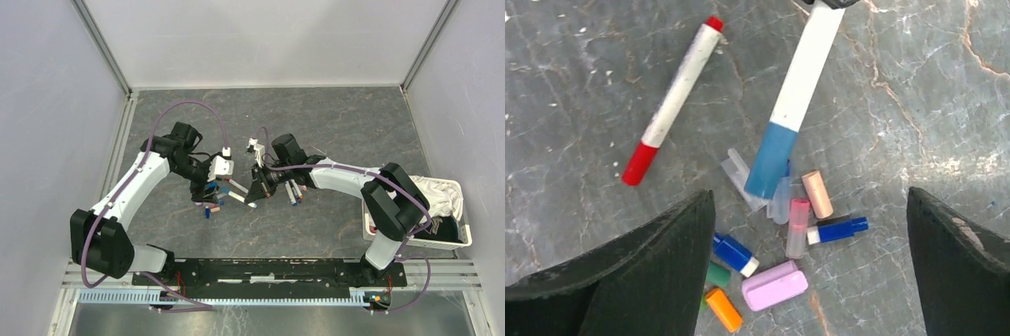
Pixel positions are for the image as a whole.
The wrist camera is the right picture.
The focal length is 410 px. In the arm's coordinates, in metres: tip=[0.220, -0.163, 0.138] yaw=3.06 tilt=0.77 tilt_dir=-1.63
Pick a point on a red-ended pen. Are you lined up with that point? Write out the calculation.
Red-ended pen: at (677, 99)
Where the gripper would land if lowered straight down: (817, 154)
Offset right in the image ≈ -0.088 m
Offset up in the image ≈ 0.038 m
Image right, in the arm's axes = (cos(yaw), sin(yaw)) = (cos(3.06), sin(3.06)) = (-0.997, 0.082)
Image up, in the arm's axes = (-sin(yaw), cos(yaw)) = (-0.082, -0.997)
Move = offset right × image right + offset up × image up = -0.088 × (-0.997, 0.082) + 0.038 × (-0.082, -0.997) = (0.085, -0.045) m
Goal = tip + move = (0.220, -0.163) + (0.085, -0.045) = (0.305, -0.208) m
Length of the move = √(0.085² + (-0.045)²) = 0.096 m
Lined up (within 0.02 m)? 0.096 ≥ 0.02, so no
